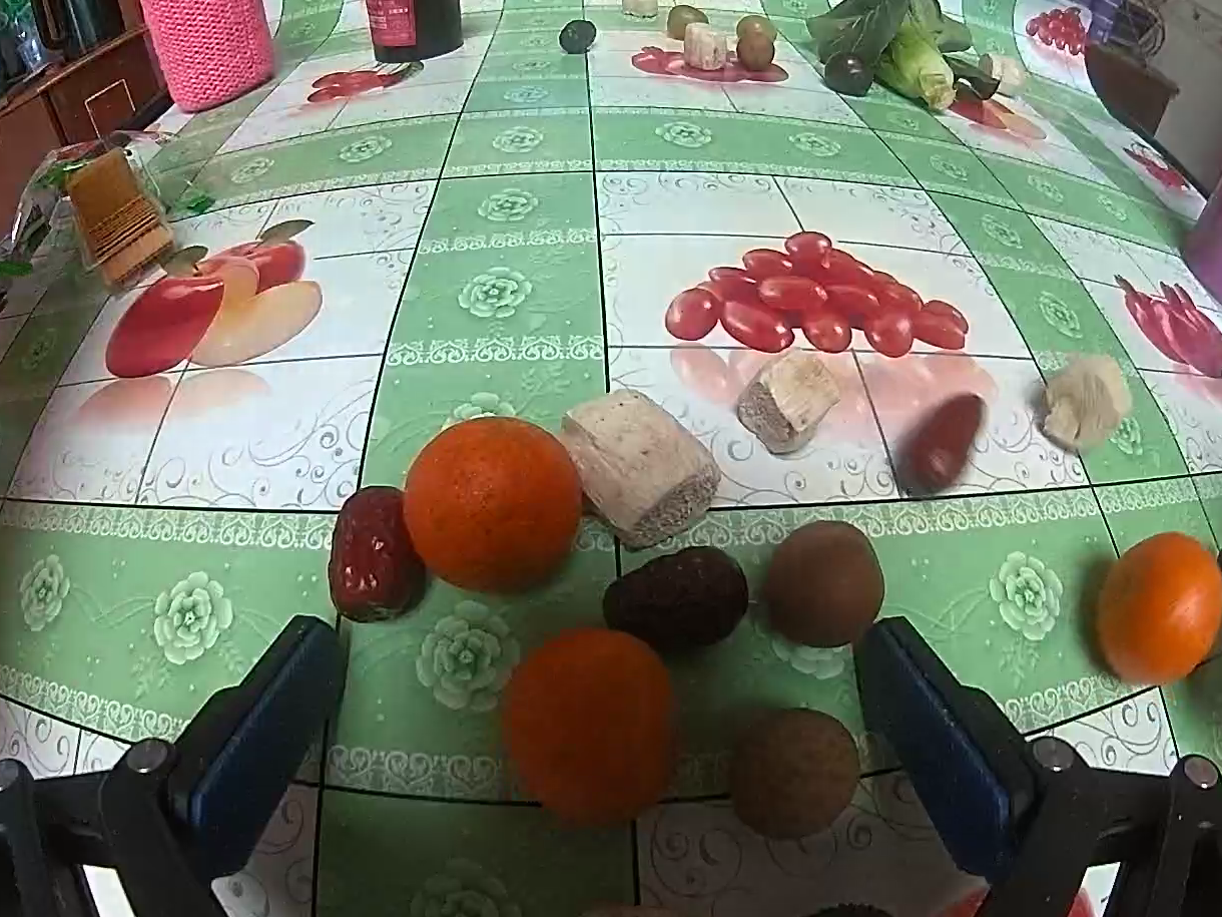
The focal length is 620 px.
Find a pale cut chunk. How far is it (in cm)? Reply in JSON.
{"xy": [641, 466], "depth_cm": 11.1}
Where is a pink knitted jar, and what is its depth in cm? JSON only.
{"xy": [205, 12], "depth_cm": 23.7}
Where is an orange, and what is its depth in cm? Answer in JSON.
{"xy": [494, 503], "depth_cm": 10.0}
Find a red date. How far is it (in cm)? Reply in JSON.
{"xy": [374, 555], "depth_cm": 10.7}
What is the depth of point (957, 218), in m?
0.20
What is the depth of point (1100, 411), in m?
0.13
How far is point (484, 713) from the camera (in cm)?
10.4
